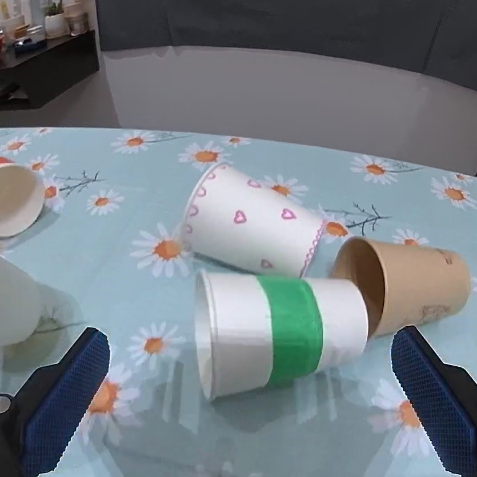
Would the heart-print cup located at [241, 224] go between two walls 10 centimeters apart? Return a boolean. true
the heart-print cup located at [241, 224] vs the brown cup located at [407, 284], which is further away the heart-print cup
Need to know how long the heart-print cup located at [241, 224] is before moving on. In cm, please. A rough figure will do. 9 centimeters
